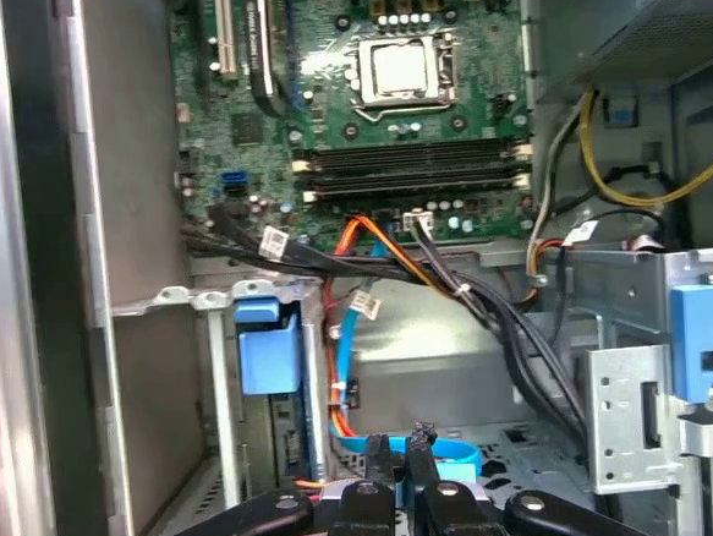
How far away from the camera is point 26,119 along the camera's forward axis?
0.183m

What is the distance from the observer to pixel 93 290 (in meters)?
0.192

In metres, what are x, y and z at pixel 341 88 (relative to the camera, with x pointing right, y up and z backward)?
(-0.010, 0.125, -0.337)

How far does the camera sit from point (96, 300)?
0.192m

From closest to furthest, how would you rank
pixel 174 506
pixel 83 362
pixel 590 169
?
1. pixel 83 362
2. pixel 174 506
3. pixel 590 169

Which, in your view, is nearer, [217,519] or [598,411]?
[217,519]

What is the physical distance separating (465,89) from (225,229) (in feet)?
0.623

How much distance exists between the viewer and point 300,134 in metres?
0.338

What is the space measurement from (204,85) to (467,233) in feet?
0.686

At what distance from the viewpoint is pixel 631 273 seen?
220mm

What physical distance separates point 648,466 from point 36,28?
0.298 meters

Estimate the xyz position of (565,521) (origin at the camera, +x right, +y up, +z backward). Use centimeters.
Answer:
(4.5, -5.4, -10.1)

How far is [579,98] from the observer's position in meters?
0.334

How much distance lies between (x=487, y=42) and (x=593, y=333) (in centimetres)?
21.9

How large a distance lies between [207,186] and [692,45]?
0.304 meters

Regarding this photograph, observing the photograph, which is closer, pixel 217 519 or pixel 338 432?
pixel 217 519

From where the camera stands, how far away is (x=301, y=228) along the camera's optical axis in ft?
1.116

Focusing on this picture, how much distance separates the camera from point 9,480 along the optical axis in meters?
0.370

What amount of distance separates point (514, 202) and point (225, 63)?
22.0 centimetres

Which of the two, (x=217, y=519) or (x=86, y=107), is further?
(x=86, y=107)

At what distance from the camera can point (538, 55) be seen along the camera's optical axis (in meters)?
0.335

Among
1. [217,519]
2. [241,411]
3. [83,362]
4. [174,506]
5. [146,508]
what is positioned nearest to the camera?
[217,519]

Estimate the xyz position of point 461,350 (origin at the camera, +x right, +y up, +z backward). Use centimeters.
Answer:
(7.9, -6.2, -36.1)
